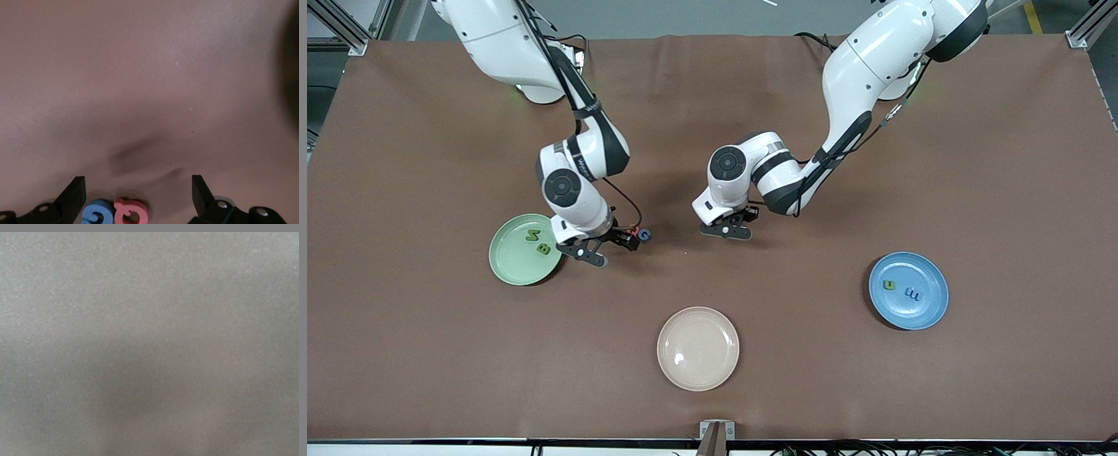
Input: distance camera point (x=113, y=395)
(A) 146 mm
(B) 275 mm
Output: (A)
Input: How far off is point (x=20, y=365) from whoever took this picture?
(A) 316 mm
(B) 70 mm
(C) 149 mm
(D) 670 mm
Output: (C)
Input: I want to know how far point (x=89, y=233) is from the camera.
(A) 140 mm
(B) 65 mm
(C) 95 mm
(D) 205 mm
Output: (A)
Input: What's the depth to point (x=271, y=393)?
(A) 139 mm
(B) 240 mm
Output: (A)
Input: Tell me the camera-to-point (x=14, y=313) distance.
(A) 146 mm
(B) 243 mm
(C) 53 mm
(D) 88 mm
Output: (A)
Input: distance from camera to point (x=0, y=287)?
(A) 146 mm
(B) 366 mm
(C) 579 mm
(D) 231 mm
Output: (A)
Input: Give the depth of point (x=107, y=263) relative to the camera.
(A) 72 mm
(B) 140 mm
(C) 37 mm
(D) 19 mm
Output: (B)
